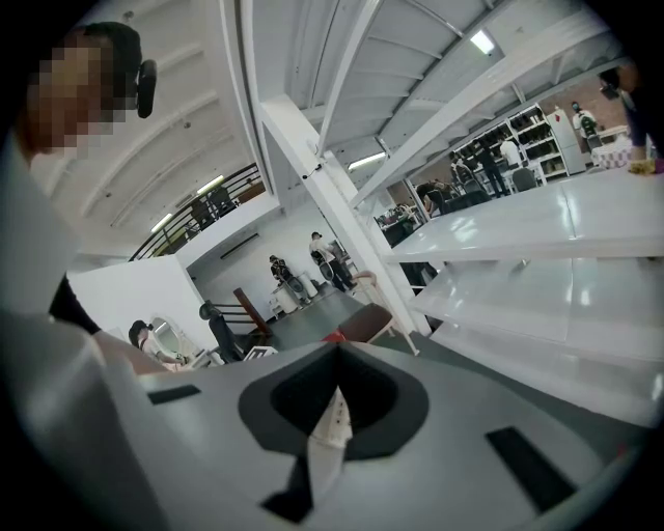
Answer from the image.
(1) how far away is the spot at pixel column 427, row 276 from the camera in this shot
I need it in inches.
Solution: 54.1 inches
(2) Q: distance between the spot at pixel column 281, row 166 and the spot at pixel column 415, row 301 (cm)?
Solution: 243.3 centimetres
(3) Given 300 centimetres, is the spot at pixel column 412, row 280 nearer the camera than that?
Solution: Yes
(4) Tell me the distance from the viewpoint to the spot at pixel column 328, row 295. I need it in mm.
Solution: 4011 millimetres
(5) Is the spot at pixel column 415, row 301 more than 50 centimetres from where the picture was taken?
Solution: Yes
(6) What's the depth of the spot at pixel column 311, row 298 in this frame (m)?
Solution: 4.292 metres
